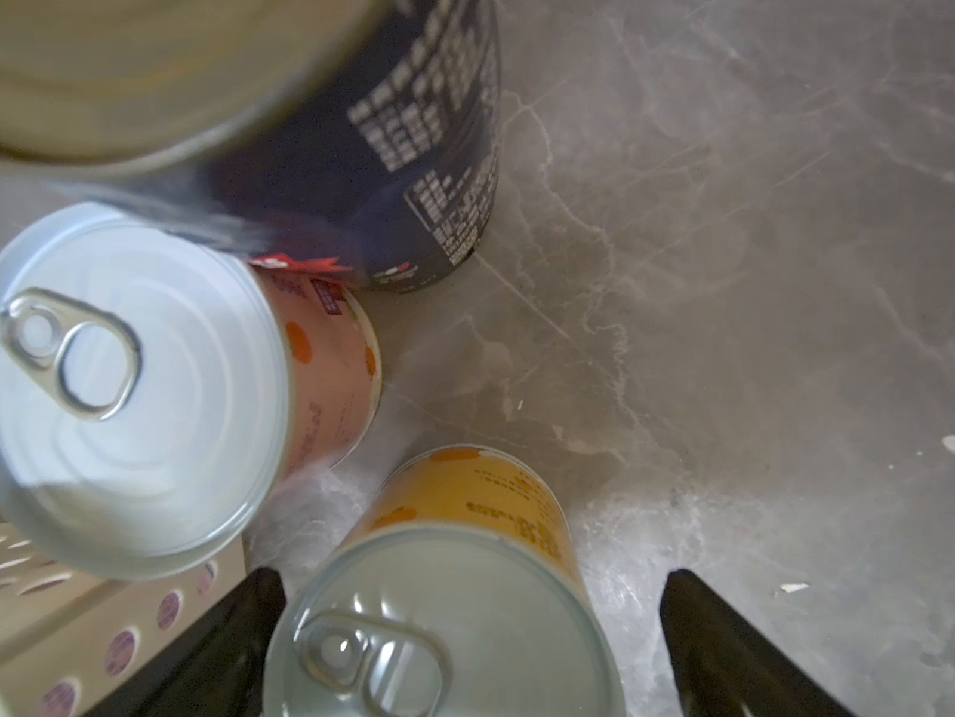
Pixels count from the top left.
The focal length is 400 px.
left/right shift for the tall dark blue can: Left 1.9 cm.
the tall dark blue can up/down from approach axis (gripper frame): Up 8.9 cm.
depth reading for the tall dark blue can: 4.4 cm.
